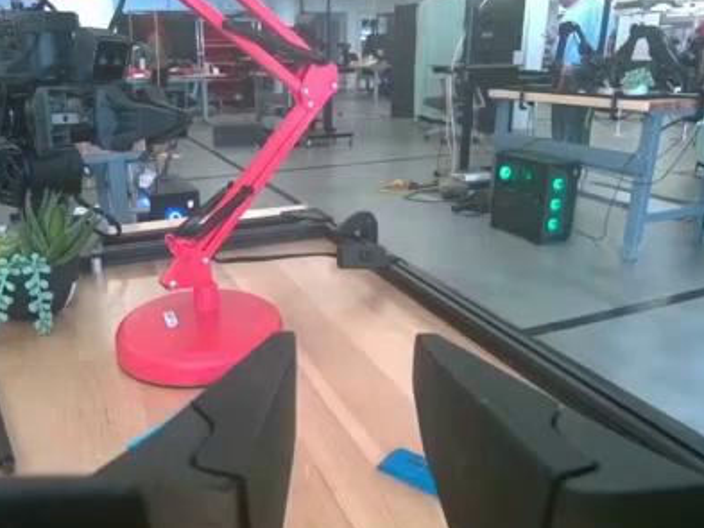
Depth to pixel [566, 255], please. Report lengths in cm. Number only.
344.5
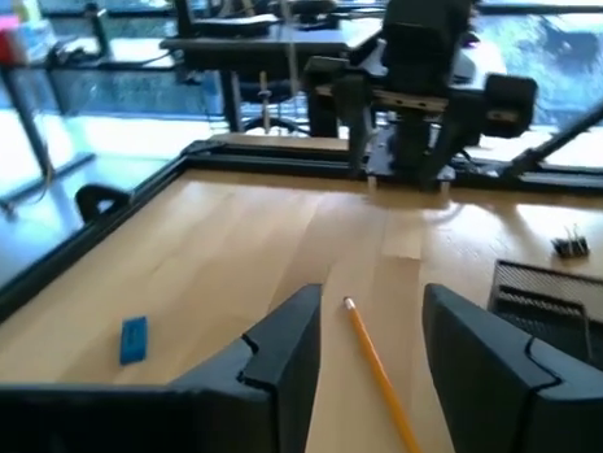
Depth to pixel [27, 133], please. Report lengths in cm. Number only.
284.5
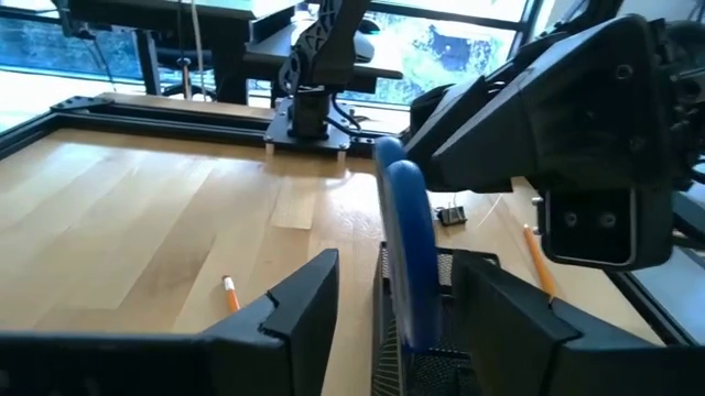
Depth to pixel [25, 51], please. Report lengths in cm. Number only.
258.5
